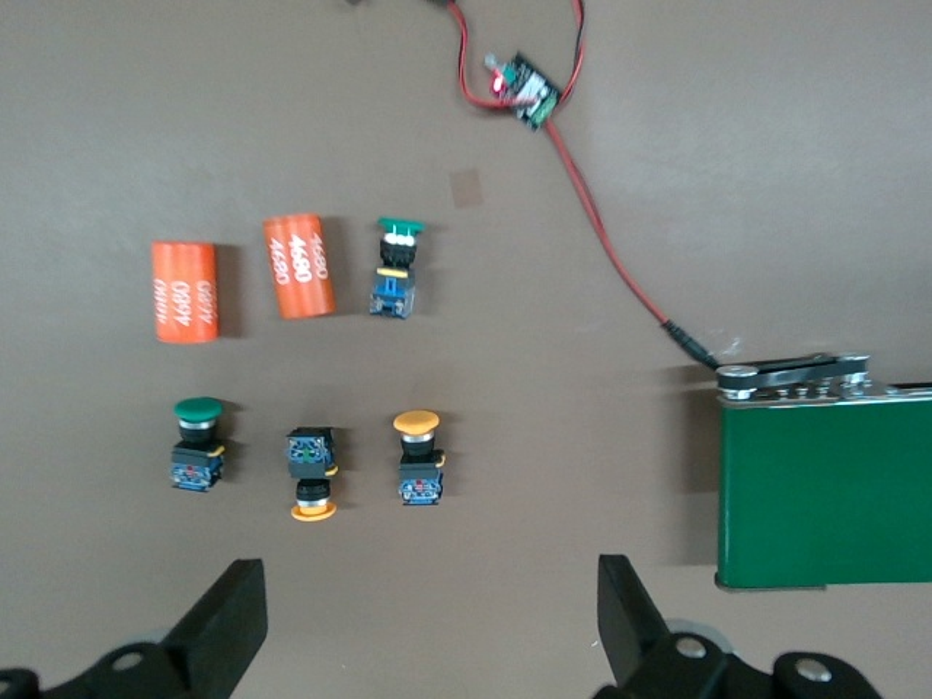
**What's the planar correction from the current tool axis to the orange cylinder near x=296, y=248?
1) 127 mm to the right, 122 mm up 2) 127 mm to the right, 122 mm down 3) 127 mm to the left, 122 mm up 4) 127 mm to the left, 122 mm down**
3

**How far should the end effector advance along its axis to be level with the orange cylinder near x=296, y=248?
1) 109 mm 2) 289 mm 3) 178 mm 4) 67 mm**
2

